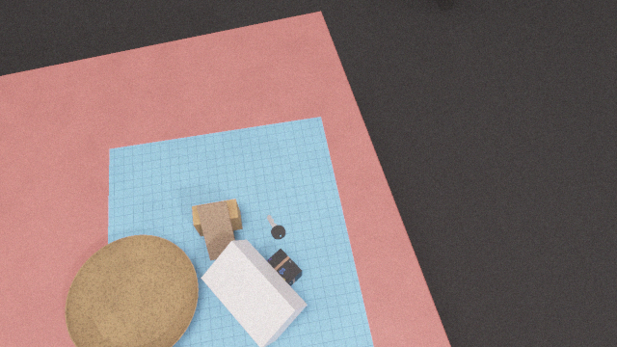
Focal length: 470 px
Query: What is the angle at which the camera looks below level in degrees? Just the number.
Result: 63
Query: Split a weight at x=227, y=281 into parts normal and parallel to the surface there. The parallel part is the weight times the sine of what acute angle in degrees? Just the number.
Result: 29
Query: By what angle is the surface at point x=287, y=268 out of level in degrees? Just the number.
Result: 0
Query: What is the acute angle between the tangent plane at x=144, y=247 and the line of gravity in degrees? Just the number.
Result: 56
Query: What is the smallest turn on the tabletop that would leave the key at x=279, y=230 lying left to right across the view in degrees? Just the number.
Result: 59
